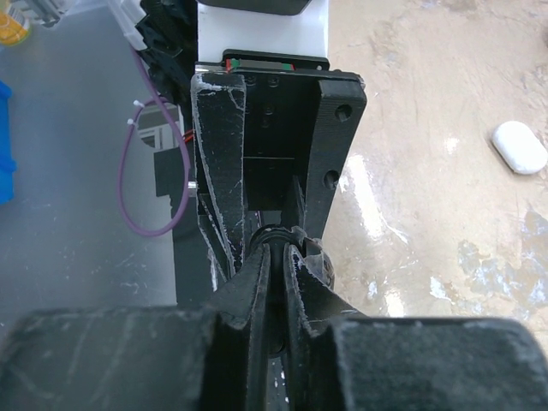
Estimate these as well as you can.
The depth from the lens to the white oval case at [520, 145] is 38 cm.
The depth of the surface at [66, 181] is 46 cm.
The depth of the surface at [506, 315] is 35 cm.
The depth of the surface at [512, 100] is 42 cm.
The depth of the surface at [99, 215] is 44 cm.
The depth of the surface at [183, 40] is 24 cm.
